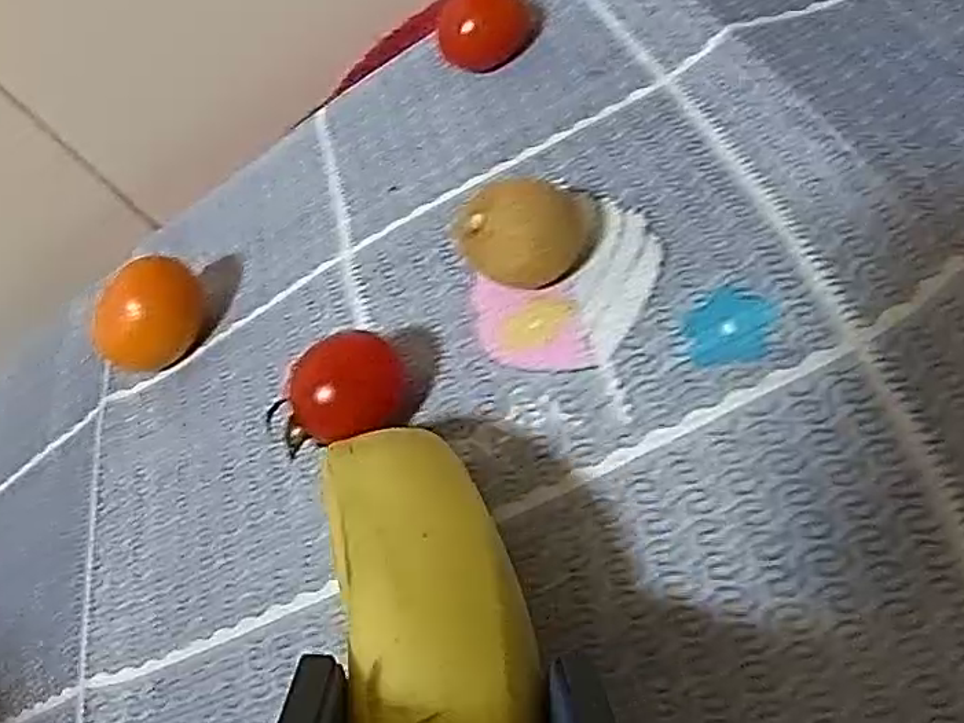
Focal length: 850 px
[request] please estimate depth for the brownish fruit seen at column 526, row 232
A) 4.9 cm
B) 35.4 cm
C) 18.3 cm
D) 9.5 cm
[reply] C
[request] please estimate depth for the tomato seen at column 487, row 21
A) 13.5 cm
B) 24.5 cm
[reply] B
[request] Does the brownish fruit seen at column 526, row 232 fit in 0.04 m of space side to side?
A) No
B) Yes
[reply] B
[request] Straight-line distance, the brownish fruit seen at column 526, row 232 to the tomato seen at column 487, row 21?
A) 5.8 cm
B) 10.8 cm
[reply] B
